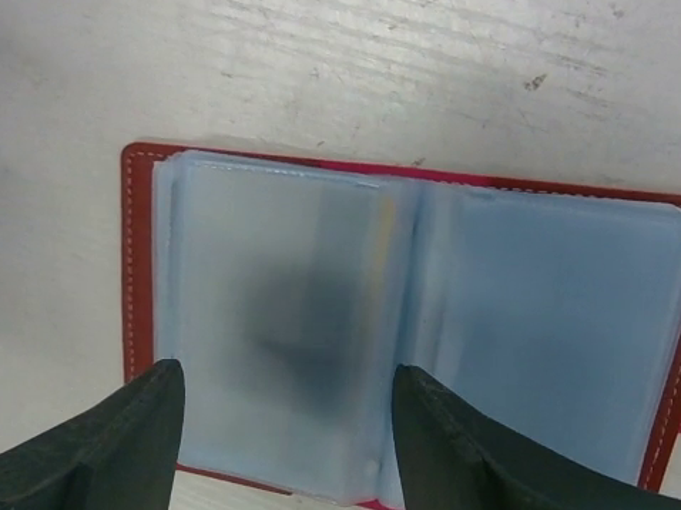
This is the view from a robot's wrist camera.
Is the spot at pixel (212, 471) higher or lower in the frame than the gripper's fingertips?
lower
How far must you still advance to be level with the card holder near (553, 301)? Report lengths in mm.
about 19 mm
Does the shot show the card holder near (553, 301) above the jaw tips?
yes
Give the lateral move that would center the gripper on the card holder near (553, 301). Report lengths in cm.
6.9 cm right
